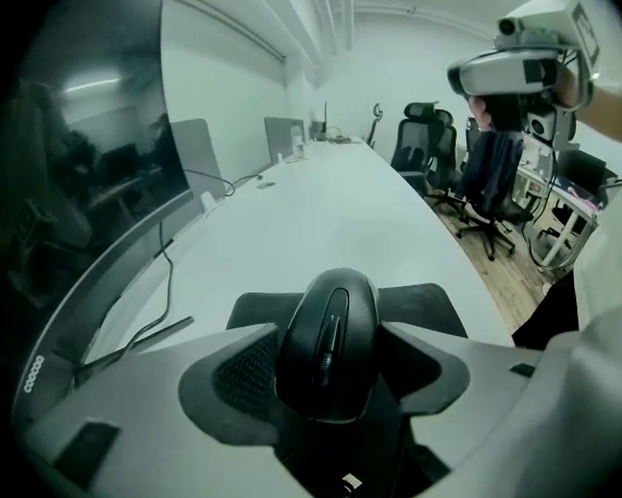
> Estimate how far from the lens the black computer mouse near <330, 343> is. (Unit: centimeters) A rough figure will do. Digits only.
9
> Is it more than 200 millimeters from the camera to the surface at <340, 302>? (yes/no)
No.
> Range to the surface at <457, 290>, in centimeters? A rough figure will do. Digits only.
17
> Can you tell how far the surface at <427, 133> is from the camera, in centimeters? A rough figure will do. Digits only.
91
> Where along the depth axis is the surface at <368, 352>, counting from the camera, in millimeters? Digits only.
90
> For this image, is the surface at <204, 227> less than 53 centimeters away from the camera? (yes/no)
Yes.
